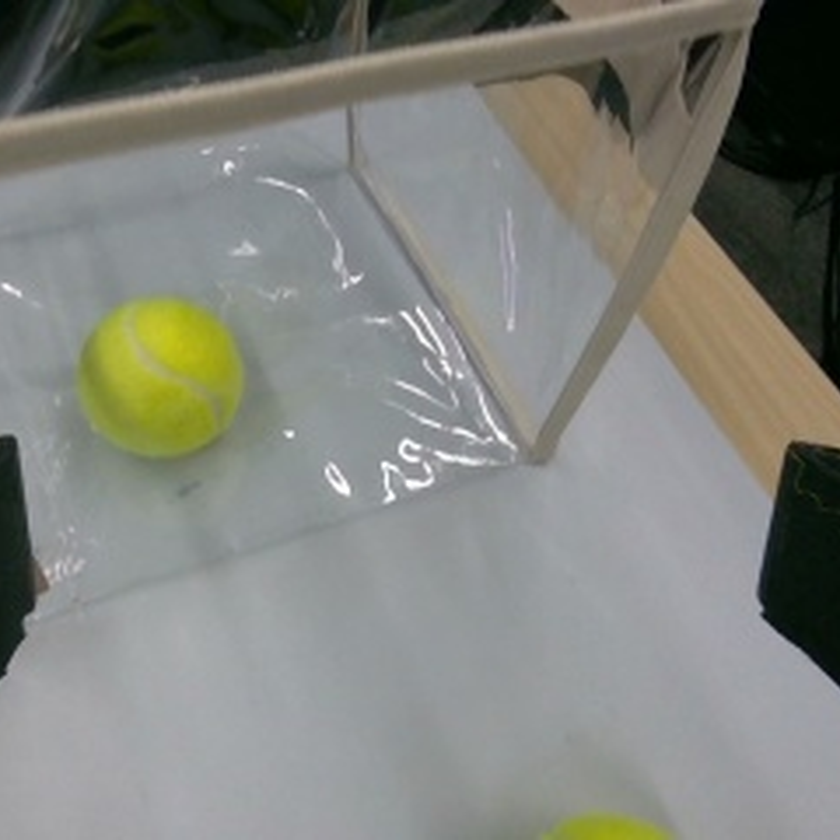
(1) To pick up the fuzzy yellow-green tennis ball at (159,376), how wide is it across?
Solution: 0.063m.
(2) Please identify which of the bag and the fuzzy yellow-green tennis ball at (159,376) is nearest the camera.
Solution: The fuzzy yellow-green tennis ball.
